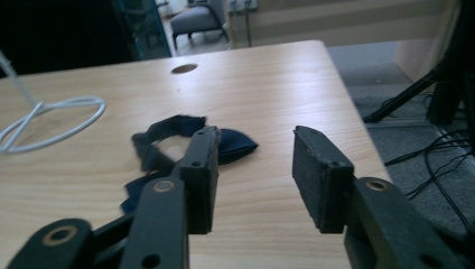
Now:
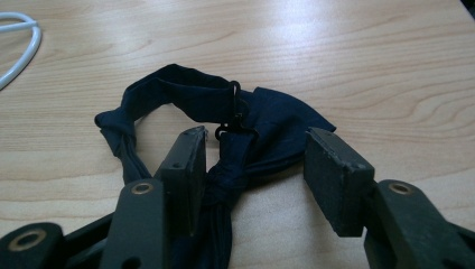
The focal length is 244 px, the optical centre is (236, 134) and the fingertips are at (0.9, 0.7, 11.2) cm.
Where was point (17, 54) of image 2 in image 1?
[87, 117]
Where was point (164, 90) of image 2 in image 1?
[172, 129]
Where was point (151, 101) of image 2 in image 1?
[165, 133]
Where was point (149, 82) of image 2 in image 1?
[164, 125]
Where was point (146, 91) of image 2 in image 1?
[162, 127]
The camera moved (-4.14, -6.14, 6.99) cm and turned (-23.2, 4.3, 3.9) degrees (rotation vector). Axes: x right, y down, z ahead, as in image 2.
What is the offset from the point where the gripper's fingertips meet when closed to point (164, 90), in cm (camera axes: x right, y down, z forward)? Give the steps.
Match in image 1: (172, 129)
Lens distortion: small
Corrected for the turn = (172, 129) rotated by (23.2, -4.3, -3.9) degrees = (141, 28)
Parallax in y = 28 - 90 = -62 px
Pixels from centre = 28 - 134 = -106 px
Depth = (focal length × move down - pixels from centre × move ahead) / parallax = (244 × (-6.14) - (-106) × 6.99) / (-62) = (-1498.16 - (-740.94)) / (-62) = -757.22 / (-62) = 12.2 cm
Right of the camera = (x - centre x) × depth / focal length = (164 - 236) × 12.2 / 244 = -3.6 cm
Down from the camera = (y - centre y) × depth / focal length = (90 - 134) × 12.2 / 244 = -2.2 cm
From the fingertips = (right, down, depth) - fingertips = (-3.6, -2.2, 12.2) - (0.9, 0.7, 11.2) = (-4.5, -2.9, 1.0) cm
Between the fingers? no
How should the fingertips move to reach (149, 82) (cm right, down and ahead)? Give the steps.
Match in image 1: (164, 125)
Lens distortion: small
Corrected for the turn = (164, 125) rotated by (23.2, -4.3, -3.9) degrees = (131, 23)
Parallax in y = 23 - 82 = -59 px
Pixels from centre = 23 - 134 = -111 px
Depth = (focal length × move down - pixels from centre × move ahead) / parallax = (244 × (-6.14) - (-111) × 6.99) / (-59) = (-1498.16 - (-775.89)) / (-59) = -722.27 / (-59) = 12.2 cm
Right of the camera = (x - centre x) × depth / focal length = (149 - 236) × 12.2 / 244 = -4.3 cm
Down from the camera = (y - centre y) × depth / focal length = (82 - 134) × 12.2 / 244 = -2.6 cm
From the fingertips = (right, down, depth) - fingertips = (-4.3, -2.6, 12.2) - (0.9, 0.7, 11.2) = (-5.2, -3.3, 1.0) cm
Between the fingers? no
